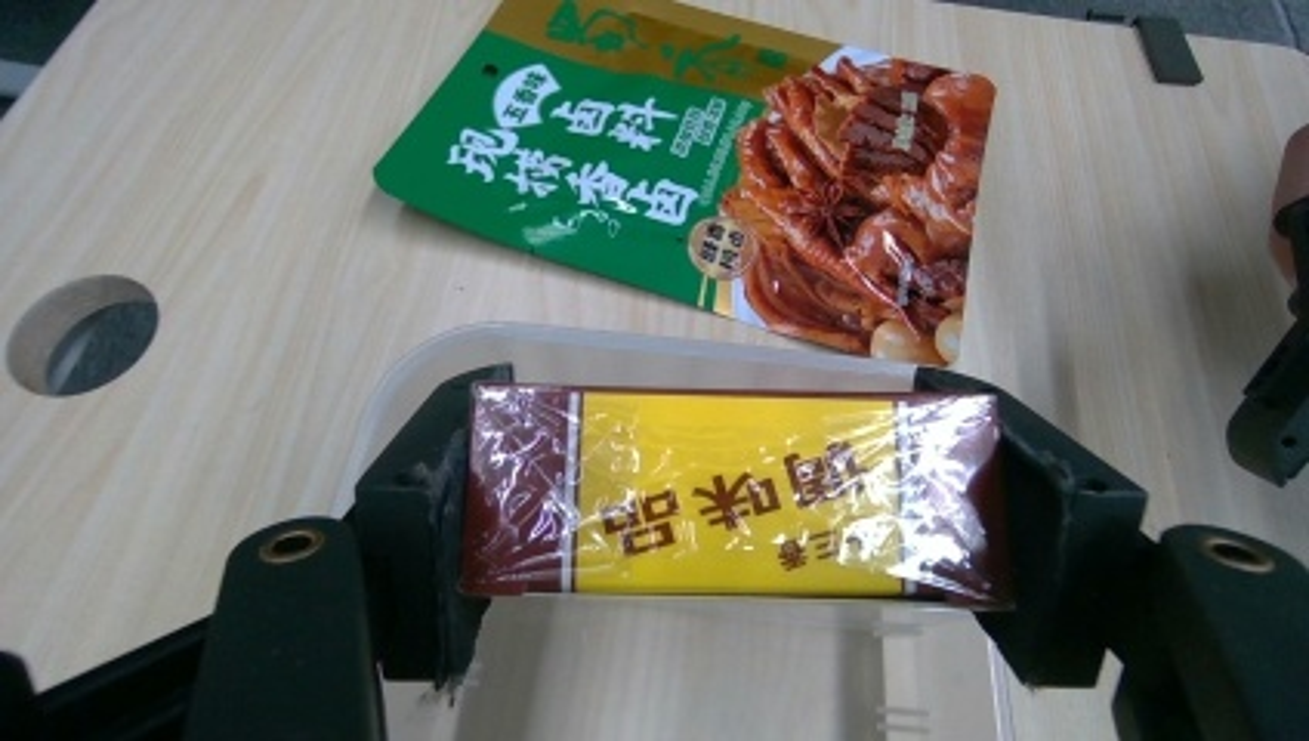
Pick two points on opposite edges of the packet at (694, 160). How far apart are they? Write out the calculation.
Real size: about 22.6 cm
Opposite edges: (433, 98), (971, 227)
Size in pixels = sqrt((971 - 433)^2 + (227 - 98)^2) = 553 px
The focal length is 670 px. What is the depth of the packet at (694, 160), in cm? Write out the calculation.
Depth = focal length * real size / size in pixels = 670 * 22.6 / 553 = 27.4 cm
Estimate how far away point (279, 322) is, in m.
0.243
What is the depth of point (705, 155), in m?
0.271
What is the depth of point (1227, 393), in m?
0.247
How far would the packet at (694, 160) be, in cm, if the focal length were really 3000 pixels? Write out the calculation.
Depth = focal length * real size / size in pixels = 3000 * 22.6 / 553 = 122.6 cm
